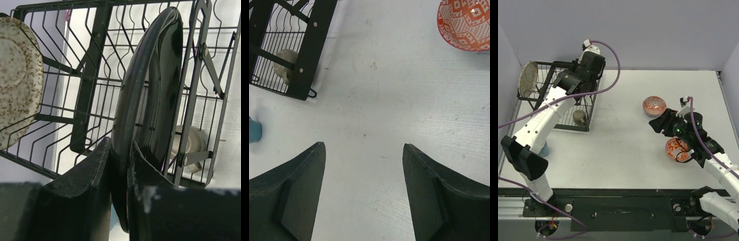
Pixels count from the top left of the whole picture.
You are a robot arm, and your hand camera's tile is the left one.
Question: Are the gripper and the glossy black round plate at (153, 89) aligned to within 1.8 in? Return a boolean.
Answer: True

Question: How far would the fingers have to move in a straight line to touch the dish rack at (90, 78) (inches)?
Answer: 14.5 in.

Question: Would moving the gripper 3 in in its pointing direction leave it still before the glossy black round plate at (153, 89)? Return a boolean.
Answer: False

